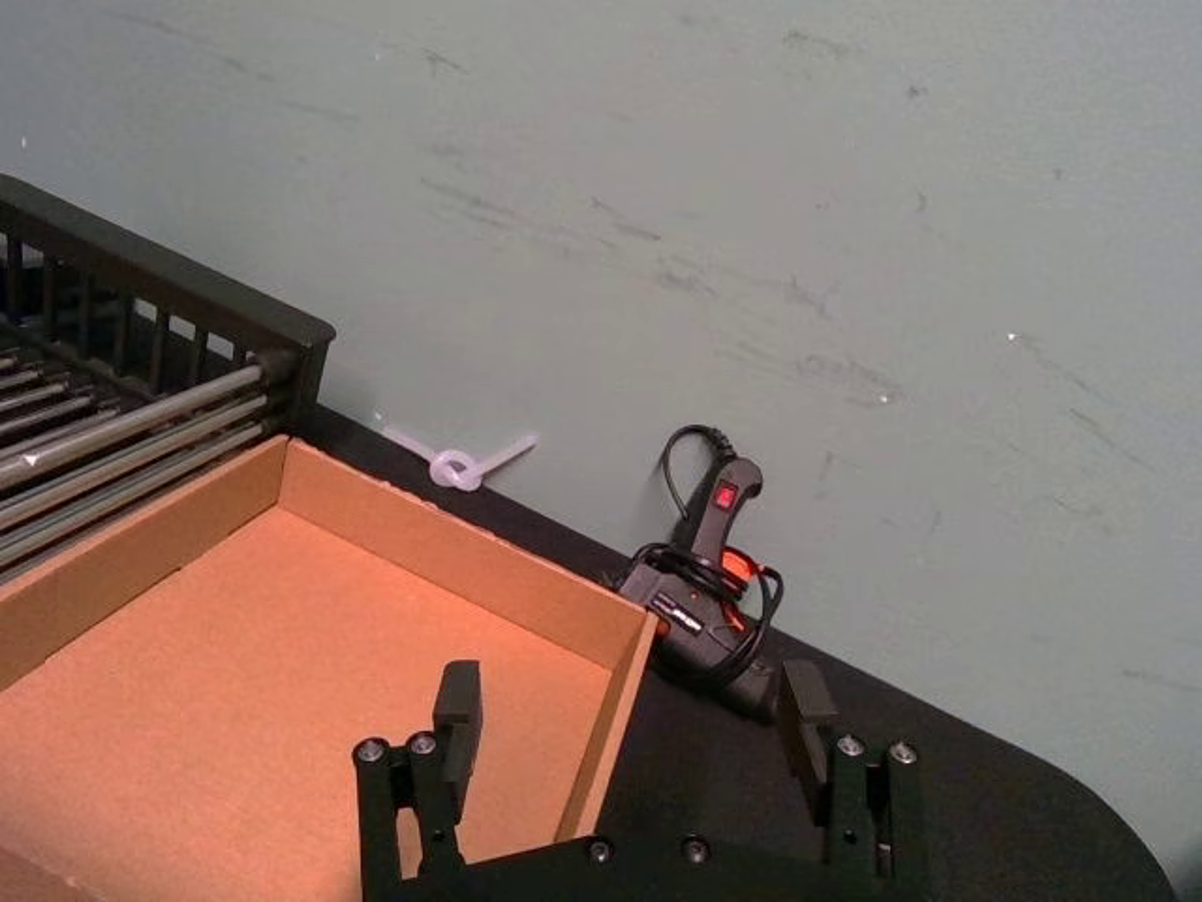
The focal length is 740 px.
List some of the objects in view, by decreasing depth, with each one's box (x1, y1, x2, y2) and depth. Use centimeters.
- white zip tie: [381, 425, 537, 492]; 44.1 cm
- black dish rack: [0, 175, 334, 583]; 38.5 cm
- black glue gun: [618, 425, 783, 722]; 35.4 cm
- cardboard box: [0, 438, 654, 902]; 26.5 cm

